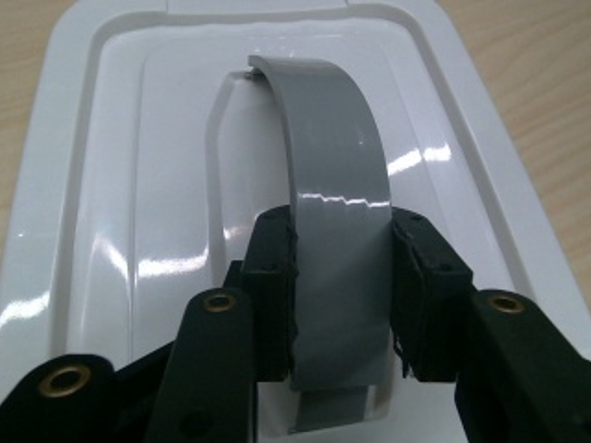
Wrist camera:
Find the depth of the surface at (19, 338). Use cm. Answer: approximately 11.8 cm
how much further is the surface at (418, 209) than the surface at (39, 355) from the cam
Use cm. Answer: approximately 2.8 cm
In this picture, how far from the camera is the surface at (100, 196) (cm)? Answer: approximately 13.5 cm
